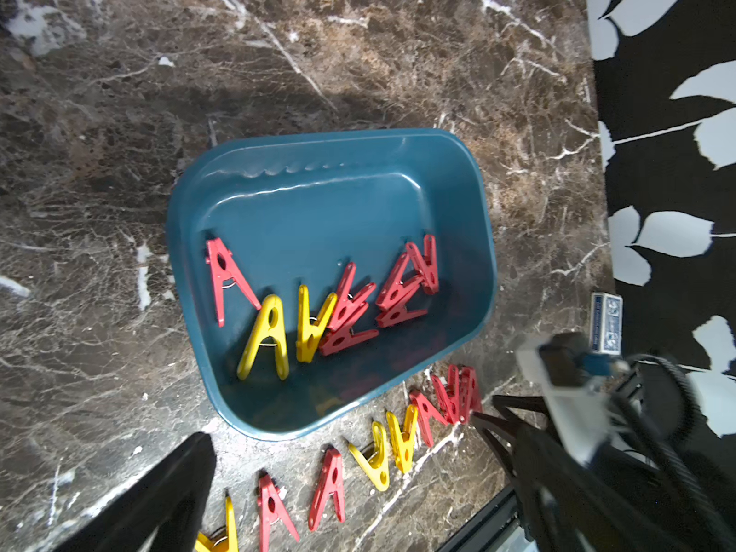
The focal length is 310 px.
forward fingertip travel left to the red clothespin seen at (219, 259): 13 cm
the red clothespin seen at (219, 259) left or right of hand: left
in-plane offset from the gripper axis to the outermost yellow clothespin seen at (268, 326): 7 cm left, 5 cm down
